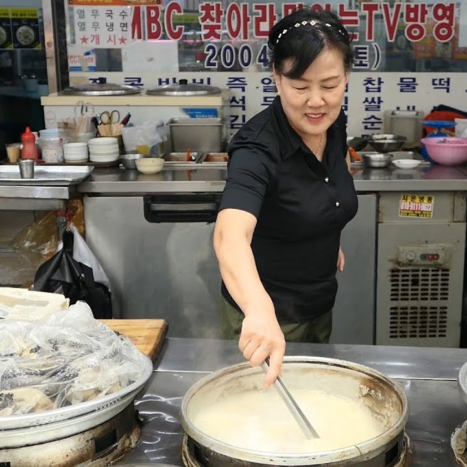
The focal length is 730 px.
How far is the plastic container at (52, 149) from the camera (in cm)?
403.9
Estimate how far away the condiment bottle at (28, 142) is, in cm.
404.7
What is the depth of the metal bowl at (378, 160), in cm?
397.5
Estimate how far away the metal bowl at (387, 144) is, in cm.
427.7
